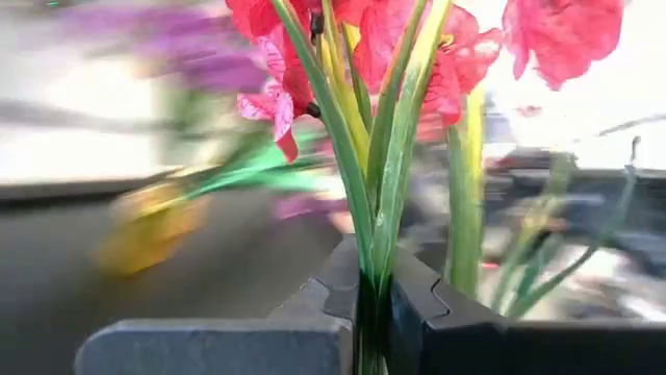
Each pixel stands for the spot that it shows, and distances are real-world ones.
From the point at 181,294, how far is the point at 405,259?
1.214ft

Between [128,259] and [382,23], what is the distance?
380 mm

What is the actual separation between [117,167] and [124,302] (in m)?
0.186

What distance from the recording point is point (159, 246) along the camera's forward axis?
39.0cm

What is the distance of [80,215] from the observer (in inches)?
14.37

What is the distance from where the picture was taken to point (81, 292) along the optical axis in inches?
12.49

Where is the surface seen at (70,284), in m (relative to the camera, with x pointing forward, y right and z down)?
(0.315, -0.251, 0.089)

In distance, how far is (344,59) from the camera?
0.097 m

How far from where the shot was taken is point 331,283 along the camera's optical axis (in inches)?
2.81

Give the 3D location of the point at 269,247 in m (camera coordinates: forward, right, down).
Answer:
(0.542, -0.107, 0.091)

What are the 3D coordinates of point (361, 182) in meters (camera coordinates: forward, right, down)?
(0.090, 0.007, -0.002)

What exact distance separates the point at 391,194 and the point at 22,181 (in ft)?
1.366

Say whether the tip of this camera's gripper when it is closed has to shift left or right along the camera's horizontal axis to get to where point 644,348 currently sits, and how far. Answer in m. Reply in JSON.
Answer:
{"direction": "right", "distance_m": 0.022}

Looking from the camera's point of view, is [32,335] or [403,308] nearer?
[403,308]

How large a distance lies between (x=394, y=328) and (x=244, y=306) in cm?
39.2

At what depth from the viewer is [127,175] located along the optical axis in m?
0.436

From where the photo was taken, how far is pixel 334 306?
2.44 inches

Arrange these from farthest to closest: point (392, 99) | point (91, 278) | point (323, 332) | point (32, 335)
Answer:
point (91, 278) → point (32, 335) → point (392, 99) → point (323, 332)

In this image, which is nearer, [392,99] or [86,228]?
[392,99]

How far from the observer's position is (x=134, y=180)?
44.1cm

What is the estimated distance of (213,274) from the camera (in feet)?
1.413

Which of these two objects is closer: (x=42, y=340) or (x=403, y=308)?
(x=403, y=308)

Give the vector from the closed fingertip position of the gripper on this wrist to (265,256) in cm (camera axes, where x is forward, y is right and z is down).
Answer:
(41.2, -11.8, 8.3)

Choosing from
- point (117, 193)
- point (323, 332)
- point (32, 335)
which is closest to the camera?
point (323, 332)

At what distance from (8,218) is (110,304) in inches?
4.89

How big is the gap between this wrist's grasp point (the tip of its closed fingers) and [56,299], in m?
0.333

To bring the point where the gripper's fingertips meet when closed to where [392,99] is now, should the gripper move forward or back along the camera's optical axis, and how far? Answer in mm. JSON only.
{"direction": "back", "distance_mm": 20}
